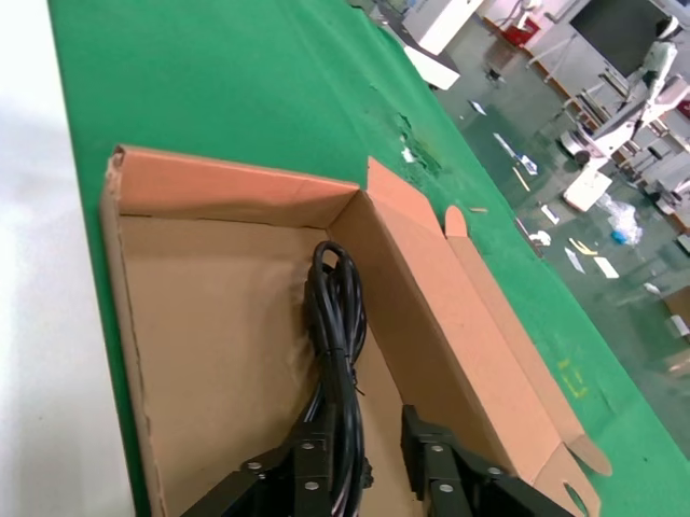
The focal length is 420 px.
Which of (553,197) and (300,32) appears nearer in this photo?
(300,32)

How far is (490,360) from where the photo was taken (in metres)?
0.340

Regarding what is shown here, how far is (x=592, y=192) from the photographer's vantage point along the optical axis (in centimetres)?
353.0

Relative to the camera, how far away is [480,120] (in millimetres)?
3488

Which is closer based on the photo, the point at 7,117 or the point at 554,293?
the point at 7,117

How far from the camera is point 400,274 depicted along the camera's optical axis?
30.9cm

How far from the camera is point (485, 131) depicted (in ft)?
11.039

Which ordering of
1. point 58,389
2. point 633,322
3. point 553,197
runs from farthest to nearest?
point 553,197
point 633,322
point 58,389

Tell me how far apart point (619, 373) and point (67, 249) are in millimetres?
606

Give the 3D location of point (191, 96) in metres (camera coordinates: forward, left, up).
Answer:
(0.363, 0.135, 0.143)

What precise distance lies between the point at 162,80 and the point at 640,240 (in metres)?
5.006

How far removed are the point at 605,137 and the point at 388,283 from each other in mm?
5173

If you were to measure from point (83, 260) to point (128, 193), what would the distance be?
0.046 meters

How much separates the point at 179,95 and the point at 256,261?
0.171 meters

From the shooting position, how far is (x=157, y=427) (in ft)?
0.648

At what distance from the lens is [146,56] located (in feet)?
1.179

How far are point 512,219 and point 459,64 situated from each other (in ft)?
13.586

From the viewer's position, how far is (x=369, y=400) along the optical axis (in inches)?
11.23

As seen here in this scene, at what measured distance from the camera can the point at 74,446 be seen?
0.567 ft

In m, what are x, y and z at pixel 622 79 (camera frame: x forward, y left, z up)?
(5.470, -3.607, 2.393)

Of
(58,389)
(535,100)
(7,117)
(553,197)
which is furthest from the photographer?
(535,100)

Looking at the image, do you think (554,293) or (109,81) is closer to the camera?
(109,81)

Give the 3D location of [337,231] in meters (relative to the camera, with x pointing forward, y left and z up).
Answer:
(0.353, 0.008, 0.025)
